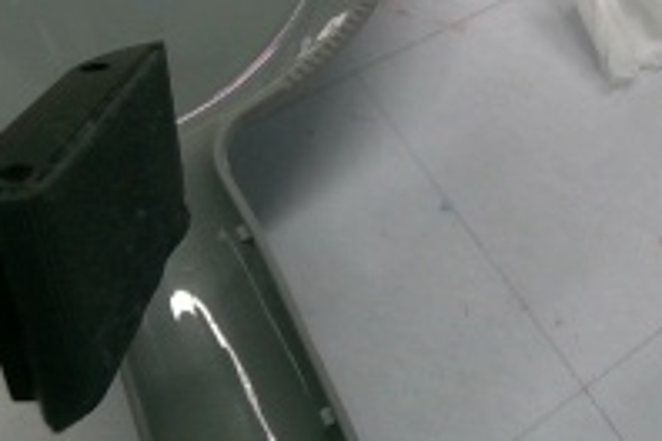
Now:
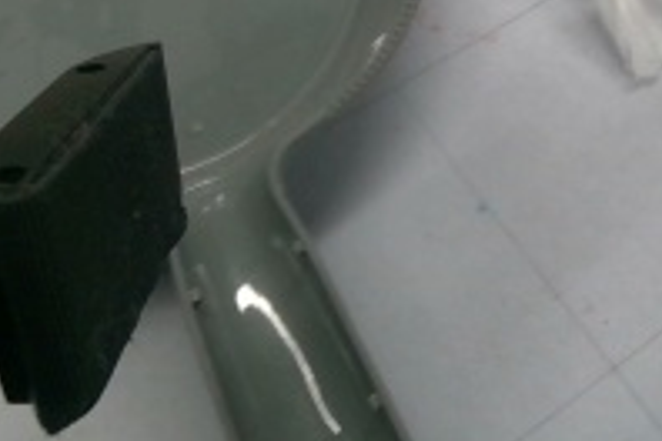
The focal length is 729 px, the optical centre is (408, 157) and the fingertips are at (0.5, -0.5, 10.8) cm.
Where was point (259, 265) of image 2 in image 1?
[198, 261]
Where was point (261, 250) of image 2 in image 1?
[202, 243]
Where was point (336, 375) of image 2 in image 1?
[281, 387]
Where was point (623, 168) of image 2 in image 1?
[598, 173]
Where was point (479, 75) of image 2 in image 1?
[446, 65]
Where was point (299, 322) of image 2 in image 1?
[239, 325]
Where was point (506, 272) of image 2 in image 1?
[470, 278]
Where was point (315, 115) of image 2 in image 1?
[264, 93]
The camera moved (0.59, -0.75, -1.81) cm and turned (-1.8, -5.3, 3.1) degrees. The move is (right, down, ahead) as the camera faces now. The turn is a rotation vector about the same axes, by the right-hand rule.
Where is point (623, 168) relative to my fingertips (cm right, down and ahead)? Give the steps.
Same point in image 1: (598, 173)
Lens distortion: small
Without the rotation = (598, 173) rotated by (1.8, 5.3, -3.1) degrees = (672, 138)
Parallax in x = 672 - 623 = 49 px
Pixels from centre = 672 - 408 = 264 px
Depth = (focal length × move right - pixels from centre × move ahead) / parallax = (729 × 0.59 - 264 × (-1.81)) / 49 = (430.11 - (-477.84)) / 49 = 907.95 / 49 = 18.5 cm
Right of the camera = (x - centre x) × depth / focal length = (623 - 408) × 18.5 / 729 = 5.5 cm
Down from the camera = (y - centre y) × depth / focal length = (168 - 157) × 18.5 / 729 = 0.3 cm
From the fingertips = (right, down, depth) - fingertips = (5.5, 0.3, 18.5) - (0.5, -0.5, 10.8) = (5.0, 0.8, 7.7) cm
Between the fingers? no
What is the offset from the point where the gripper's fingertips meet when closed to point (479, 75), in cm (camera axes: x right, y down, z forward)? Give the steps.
Same point in image 1: (446, 65)
Lens distortion: small
Without the rotation = (446, 65) rotated by (1.8, 5.3, -3.1) degrees = (509, 37)
Parallax in y = 37 - 75 = -38 px
Pixels from centre = 37 - 157 = -120 px
Depth = (focal length × move down - pixels from centre × move ahead) / parallax = (729 × (-0.75) - (-120) × (-1.81)) / (-38) = (-546.75 - 217.2) / (-38) = -763.95 / (-38) = 20.1 cm
Right of the camera = (x - centre x) × depth / focal length = (479 - 408) × 20.1 / 729 = 2.0 cm
Down from the camera = (y - centre y) × depth / focal length = (75 - 157) × 20.1 / 729 = -2.3 cm
From the fingertips = (right, down, depth) - fingertips = (2.0, -2.3, 20.1) - (0.5, -0.5, 10.8) = (1.5, -1.8, 9.3) cm
Between the fingers? no
